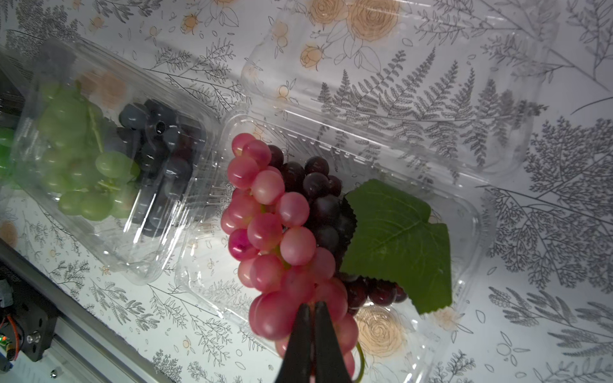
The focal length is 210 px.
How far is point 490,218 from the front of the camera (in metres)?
0.15

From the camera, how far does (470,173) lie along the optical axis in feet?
0.51

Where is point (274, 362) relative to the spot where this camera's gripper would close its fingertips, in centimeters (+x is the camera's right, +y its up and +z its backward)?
(-3.2, -9.3, -10.0)

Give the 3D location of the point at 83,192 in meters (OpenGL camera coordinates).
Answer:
(-0.167, 0.000, -0.159)

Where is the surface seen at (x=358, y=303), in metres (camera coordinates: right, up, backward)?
(0.030, -0.062, -0.130)

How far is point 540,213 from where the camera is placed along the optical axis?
5.68 inches

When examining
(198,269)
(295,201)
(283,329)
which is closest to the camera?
(283,329)

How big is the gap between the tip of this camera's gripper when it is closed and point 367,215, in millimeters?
53

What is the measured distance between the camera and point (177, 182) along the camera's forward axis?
0.16 m

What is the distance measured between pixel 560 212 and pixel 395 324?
5.20 inches

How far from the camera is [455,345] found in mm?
158

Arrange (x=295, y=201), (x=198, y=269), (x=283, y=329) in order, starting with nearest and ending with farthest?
(x=283, y=329) → (x=295, y=201) → (x=198, y=269)

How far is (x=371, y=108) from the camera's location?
173 millimetres

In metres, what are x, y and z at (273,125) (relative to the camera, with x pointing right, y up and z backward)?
(-0.032, 0.057, -0.195)

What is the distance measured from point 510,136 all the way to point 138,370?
40.6 cm

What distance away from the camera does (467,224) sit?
0.15 m

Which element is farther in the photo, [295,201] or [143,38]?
[143,38]

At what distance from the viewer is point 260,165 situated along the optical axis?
0.14 meters

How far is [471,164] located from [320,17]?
0.16 metres

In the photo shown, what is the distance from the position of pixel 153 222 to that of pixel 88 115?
0.308 ft

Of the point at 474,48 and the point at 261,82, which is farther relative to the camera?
the point at 261,82

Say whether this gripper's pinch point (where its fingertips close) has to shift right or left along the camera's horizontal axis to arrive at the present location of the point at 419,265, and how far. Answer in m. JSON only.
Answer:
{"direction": "right", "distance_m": 0.053}

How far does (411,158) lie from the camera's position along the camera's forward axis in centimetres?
16.5

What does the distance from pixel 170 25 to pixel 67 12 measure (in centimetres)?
16.7

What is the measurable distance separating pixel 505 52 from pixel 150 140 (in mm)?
263

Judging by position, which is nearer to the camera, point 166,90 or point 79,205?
point 79,205

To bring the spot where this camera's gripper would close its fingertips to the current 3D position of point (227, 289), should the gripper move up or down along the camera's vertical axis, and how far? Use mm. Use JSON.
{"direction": "down", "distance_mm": 36}
